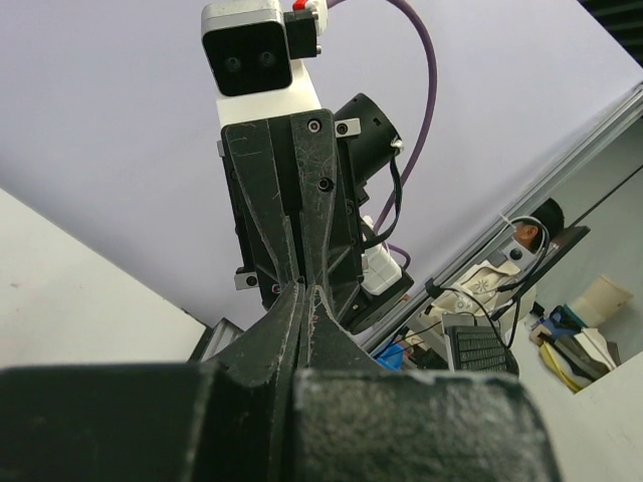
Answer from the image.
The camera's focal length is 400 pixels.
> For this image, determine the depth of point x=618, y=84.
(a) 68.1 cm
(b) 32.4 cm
a
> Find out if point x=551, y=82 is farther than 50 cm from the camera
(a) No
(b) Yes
b
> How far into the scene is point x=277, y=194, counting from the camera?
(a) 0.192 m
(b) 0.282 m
a
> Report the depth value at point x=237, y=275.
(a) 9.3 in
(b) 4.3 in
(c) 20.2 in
a
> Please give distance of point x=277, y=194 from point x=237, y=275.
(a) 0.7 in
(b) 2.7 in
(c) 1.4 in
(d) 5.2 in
b
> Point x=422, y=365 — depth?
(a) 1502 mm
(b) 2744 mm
a
